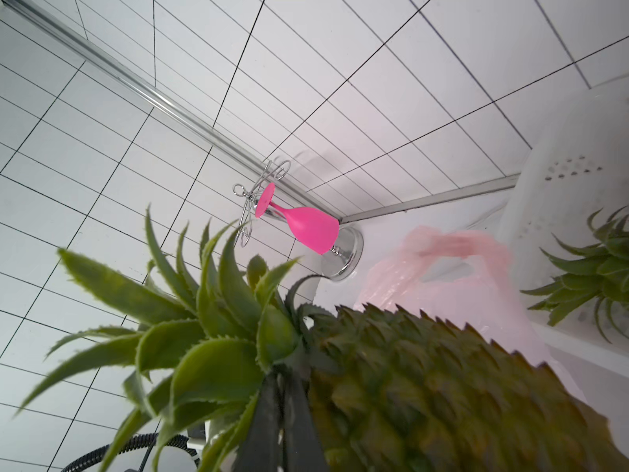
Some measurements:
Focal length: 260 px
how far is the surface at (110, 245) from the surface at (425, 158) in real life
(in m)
0.693
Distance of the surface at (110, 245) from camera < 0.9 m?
yes
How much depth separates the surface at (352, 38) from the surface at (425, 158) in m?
0.154
